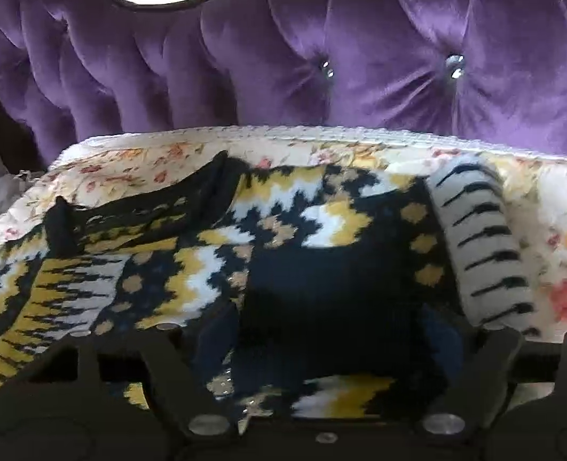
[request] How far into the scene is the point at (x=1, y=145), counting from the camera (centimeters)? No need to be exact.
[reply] 48
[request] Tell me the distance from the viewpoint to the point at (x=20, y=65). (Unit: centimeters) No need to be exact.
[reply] 44
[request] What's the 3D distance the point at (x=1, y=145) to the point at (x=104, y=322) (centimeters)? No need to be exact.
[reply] 48
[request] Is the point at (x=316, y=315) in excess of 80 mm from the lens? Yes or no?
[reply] Yes
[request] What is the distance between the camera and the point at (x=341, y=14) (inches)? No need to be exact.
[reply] 9
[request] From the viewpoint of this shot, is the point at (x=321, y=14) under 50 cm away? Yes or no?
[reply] Yes
